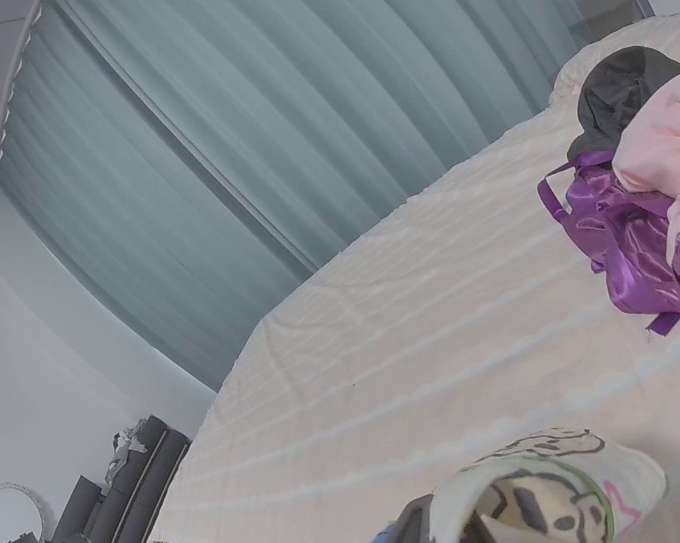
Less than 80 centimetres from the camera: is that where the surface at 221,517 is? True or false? True.
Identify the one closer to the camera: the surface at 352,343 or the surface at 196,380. surface at 352,343
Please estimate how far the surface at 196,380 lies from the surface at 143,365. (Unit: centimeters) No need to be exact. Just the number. 43
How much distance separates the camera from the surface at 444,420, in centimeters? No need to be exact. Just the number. 25
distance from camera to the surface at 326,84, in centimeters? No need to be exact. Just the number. 124
